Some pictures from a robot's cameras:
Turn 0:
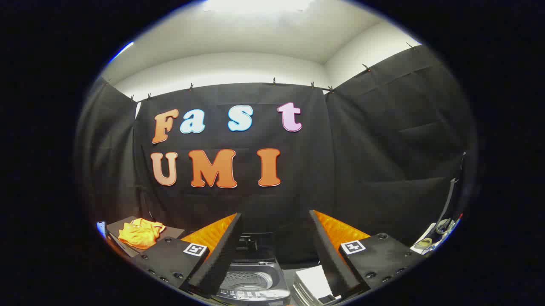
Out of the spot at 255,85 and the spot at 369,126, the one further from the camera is the spot at 255,85.
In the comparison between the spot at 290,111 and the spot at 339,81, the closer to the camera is the spot at 290,111.
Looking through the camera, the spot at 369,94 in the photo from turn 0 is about 746 mm away.
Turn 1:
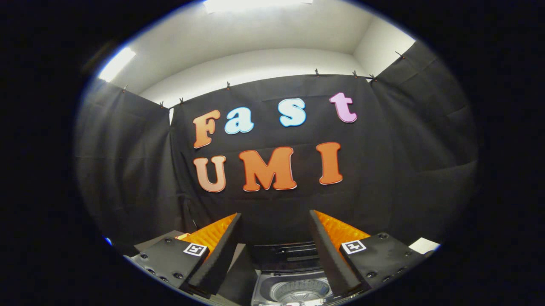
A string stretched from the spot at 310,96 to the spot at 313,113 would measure 172 mm.
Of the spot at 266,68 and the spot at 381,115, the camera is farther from the spot at 266,68.
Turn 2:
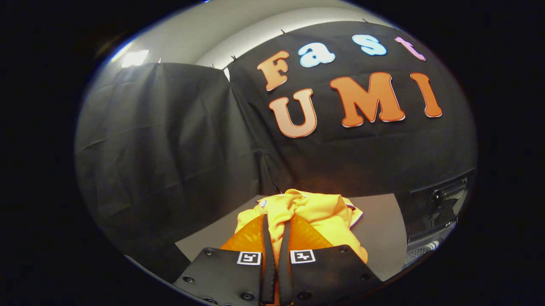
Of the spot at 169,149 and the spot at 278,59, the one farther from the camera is the spot at 278,59.
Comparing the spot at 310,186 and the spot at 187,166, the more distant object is the spot at 310,186.
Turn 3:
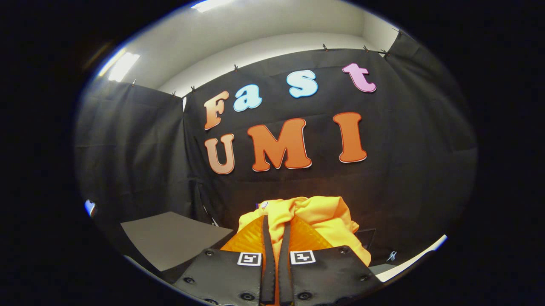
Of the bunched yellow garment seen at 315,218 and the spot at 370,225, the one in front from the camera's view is the bunched yellow garment seen at 315,218.
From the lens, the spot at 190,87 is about 1140 mm away.
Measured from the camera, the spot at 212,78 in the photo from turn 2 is 788 mm away.
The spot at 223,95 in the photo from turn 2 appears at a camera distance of 856 mm.
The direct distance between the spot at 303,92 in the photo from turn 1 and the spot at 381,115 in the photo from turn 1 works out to 702 mm.
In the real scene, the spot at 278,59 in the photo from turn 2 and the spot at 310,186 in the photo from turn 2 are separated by 1083 mm, point to point.
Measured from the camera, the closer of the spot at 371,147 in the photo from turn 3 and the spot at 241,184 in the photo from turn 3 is the spot at 371,147 in the photo from turn 3.
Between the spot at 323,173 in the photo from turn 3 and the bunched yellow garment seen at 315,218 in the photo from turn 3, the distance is 676 mm.
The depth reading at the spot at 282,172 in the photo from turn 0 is 1051 mm.
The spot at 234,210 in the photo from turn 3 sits 1000 mm from the camera.
